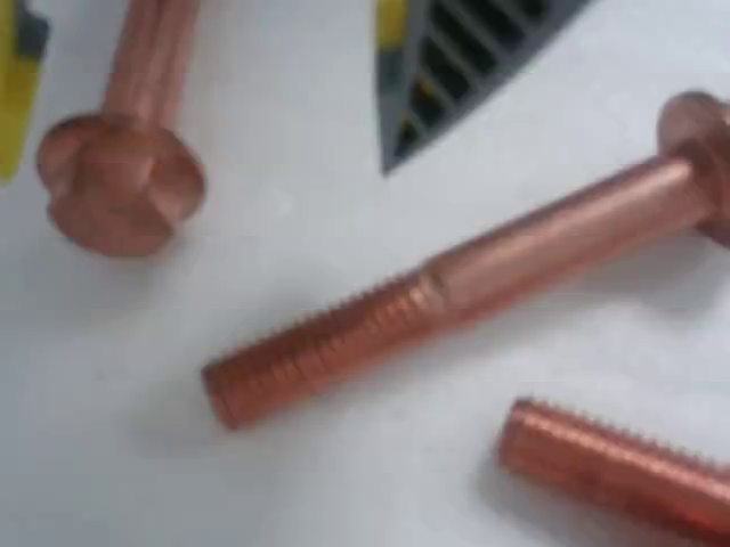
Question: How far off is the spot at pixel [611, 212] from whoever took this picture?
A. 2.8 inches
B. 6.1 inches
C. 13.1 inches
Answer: B.

